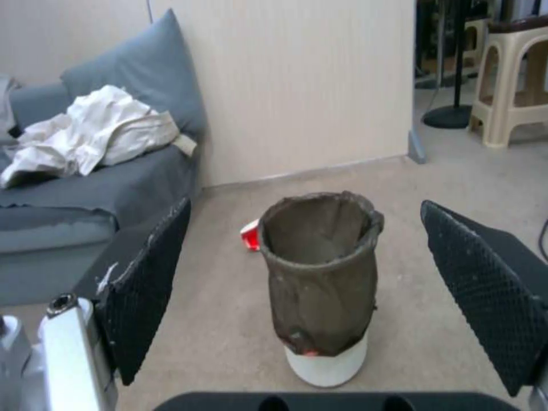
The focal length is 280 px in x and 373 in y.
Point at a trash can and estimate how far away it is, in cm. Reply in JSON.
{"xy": [318, 237], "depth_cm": 71.0}
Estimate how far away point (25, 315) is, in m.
0.983
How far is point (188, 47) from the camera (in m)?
1.439
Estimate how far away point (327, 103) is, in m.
1.488
